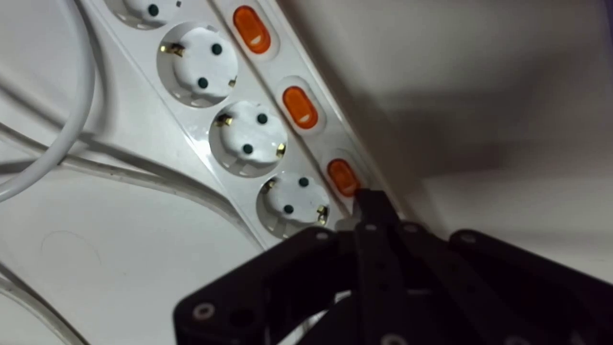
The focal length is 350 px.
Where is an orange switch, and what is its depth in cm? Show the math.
Pixel: (344, 177)
Endpoints: (333, 183), (353, 170)
Size in the image = sqrt((353 - 333)^2 + (183 - 170)^2) = 24 px
Physical size ≈ 1.2 cm
Depth = focal length * physical size / size in the image = 350 * 1.2 / 24 = 17.5 cm
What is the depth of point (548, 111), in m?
0.199
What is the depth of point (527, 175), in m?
0.210
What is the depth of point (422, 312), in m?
0.088
